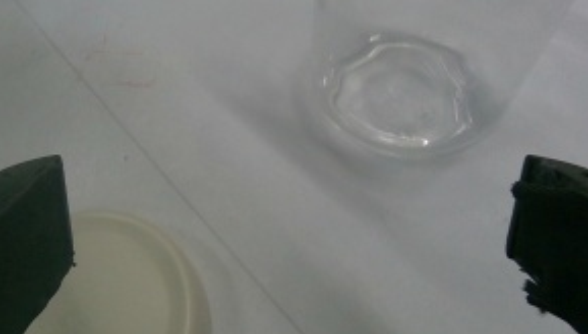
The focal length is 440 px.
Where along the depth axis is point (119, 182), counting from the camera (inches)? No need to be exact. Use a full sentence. Point (119, 182) is at a depth of 7 in.
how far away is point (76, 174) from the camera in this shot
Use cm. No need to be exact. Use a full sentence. Point (76, 174) sits 19 cm from the camera.
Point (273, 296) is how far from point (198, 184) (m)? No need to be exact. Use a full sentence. Measured point to point, point (198, 184) and point (273, 296) are 0.06 m apart.
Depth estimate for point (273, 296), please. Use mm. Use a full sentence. The camera sees point (273, 296) at a depth of 162 mm.
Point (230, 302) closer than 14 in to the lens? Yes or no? yes
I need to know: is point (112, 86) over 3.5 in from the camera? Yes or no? yes
